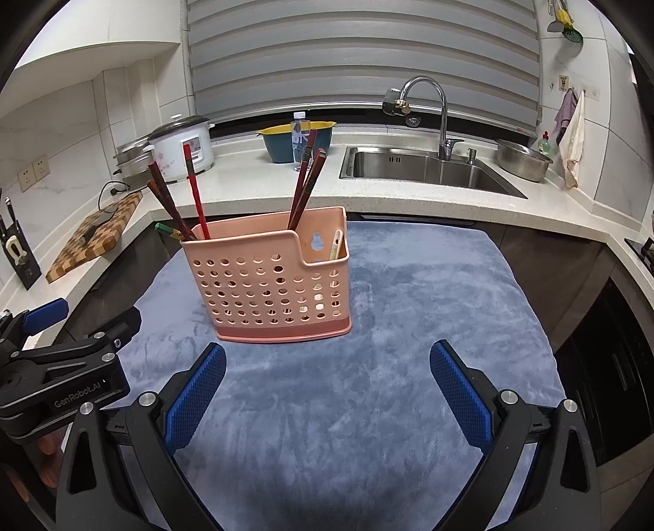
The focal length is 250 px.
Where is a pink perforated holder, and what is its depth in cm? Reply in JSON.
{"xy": [269, 282], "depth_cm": 26.7}
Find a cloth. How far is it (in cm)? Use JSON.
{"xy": [341, 432], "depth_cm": 22.0}
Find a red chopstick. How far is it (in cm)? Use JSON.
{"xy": [194, 190], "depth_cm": 26.8}
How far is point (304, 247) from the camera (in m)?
0.31
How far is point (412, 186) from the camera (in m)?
0.58
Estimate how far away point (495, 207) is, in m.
0.51
